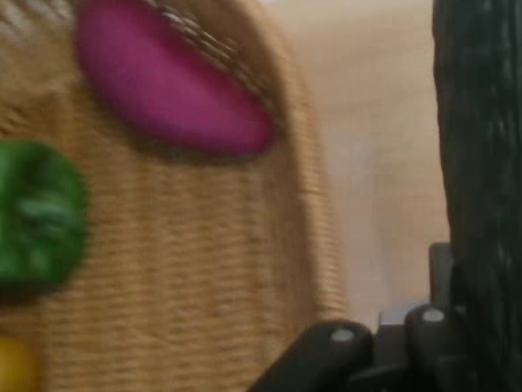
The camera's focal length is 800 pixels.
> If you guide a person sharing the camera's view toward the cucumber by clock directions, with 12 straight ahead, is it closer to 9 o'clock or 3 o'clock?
3 o'clock
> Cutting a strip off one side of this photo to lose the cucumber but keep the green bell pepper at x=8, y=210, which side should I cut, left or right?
right
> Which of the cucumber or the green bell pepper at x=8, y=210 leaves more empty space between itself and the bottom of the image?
the cucumber
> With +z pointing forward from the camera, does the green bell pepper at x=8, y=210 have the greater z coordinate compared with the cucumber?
yes
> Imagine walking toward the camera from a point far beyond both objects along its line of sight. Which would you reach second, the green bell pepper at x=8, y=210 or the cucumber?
the cucumber
